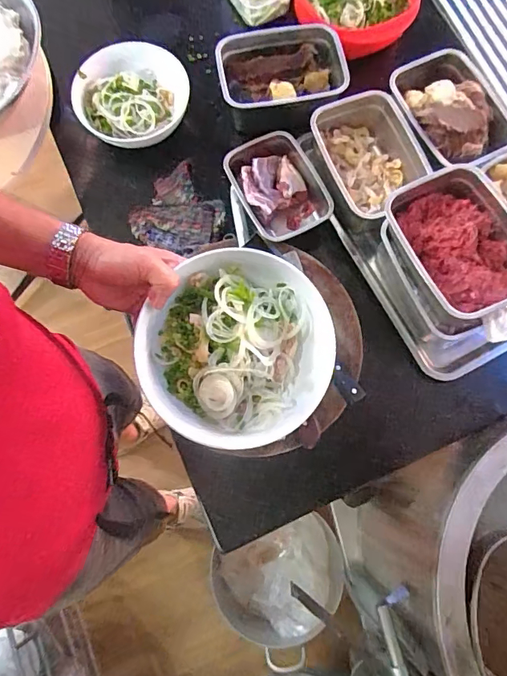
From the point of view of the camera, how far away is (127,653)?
122.4cm

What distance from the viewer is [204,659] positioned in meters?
1.204

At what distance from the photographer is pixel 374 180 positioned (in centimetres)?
75.9

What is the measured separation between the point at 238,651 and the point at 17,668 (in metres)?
0.558

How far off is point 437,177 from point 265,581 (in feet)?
3.234

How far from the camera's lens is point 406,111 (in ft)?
2.431

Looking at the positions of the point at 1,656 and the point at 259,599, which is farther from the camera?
the point at 259,599

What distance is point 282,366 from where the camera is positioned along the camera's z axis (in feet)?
1.576

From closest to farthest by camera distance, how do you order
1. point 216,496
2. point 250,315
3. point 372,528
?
point 250,315, point 216,496, point 372,528

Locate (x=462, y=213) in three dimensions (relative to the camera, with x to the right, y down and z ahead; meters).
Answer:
(0.303, -0.180, 0.653)

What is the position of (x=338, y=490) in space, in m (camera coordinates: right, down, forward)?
(0.127, 0.226, 0.678)

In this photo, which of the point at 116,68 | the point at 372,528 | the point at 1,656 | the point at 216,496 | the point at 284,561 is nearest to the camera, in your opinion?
the point at 216,496

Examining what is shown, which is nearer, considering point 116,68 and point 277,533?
point 116,68

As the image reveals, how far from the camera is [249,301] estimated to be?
45.7 centimetres

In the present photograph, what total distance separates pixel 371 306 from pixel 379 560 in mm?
603

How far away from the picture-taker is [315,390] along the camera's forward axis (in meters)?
0.458

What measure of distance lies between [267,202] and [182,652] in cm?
118.1

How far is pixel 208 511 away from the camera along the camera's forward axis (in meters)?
0.684

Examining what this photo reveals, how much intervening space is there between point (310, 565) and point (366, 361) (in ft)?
2.319

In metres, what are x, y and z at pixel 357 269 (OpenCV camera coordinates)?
(0.178, -0.118, 0.773)

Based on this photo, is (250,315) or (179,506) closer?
(250,315)

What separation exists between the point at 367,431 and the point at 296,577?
0.676 metres

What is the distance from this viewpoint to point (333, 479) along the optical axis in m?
0.682
